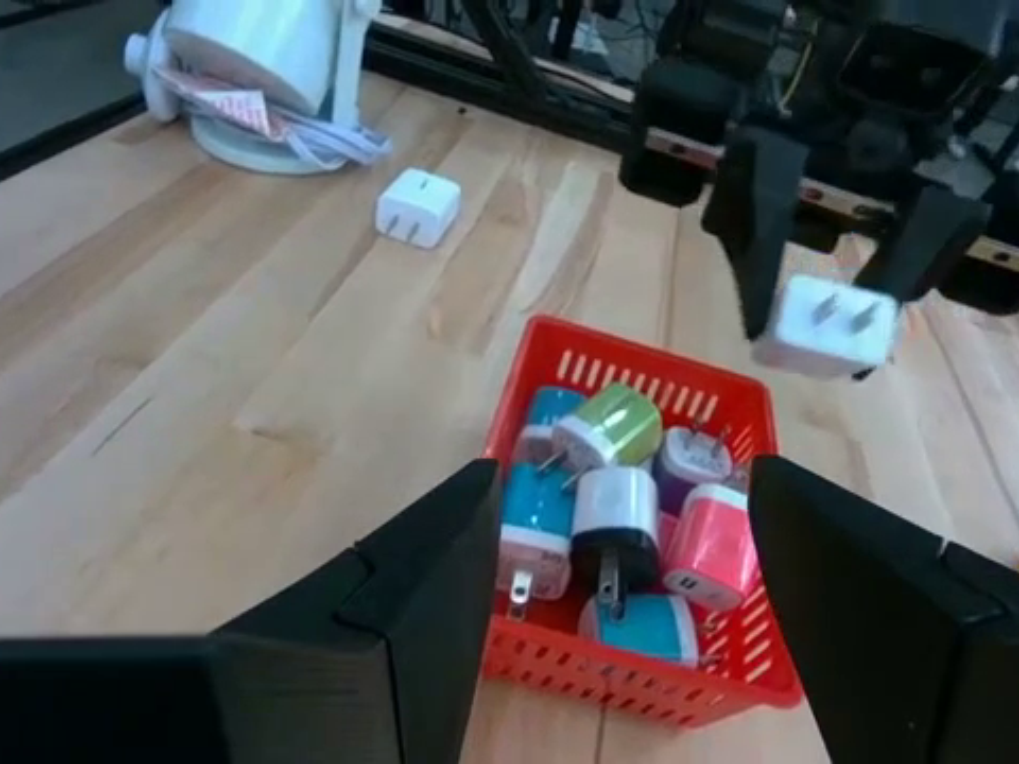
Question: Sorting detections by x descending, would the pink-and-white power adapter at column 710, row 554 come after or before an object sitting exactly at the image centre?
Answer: before

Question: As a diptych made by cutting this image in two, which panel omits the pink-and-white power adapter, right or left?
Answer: left

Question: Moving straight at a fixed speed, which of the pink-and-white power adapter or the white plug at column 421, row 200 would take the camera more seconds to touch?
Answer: the white plug

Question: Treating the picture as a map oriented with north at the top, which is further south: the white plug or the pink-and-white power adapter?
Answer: the pink-and-white power adapter

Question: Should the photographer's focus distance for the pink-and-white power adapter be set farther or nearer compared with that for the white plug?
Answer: nearer

